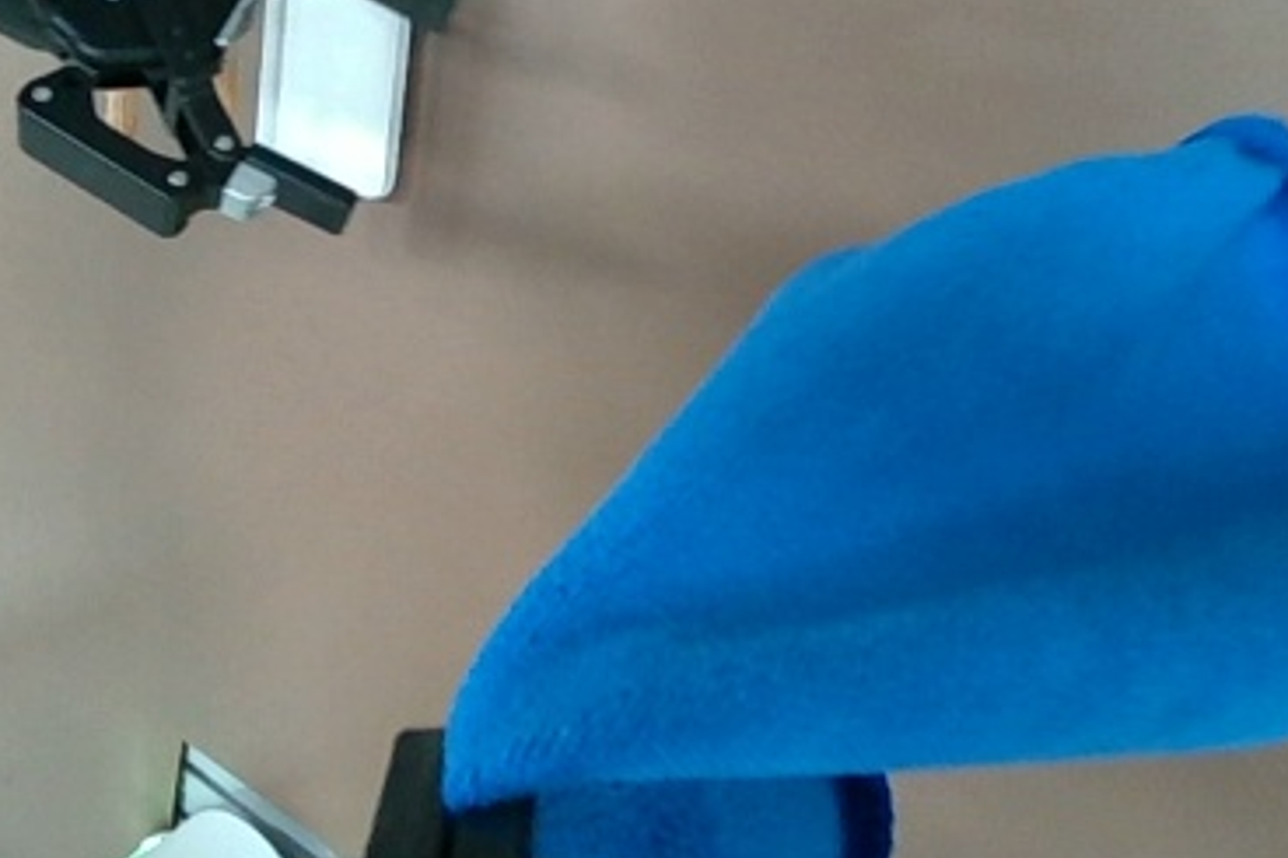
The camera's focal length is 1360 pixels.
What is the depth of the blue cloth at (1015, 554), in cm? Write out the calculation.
Physical size ≈ 7.7 cm
Endpoints: (880, 243), (1102, 753)
Apparent size = √((1102 − 880)² + (753 − 243)²) = 556 px
Depth = focal length × physical size ÷ apparent size = 1360 × 7.7 ÷ 556 = 18.8 cm
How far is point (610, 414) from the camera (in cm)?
67.1
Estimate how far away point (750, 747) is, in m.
0.15
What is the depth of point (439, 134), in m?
0.72
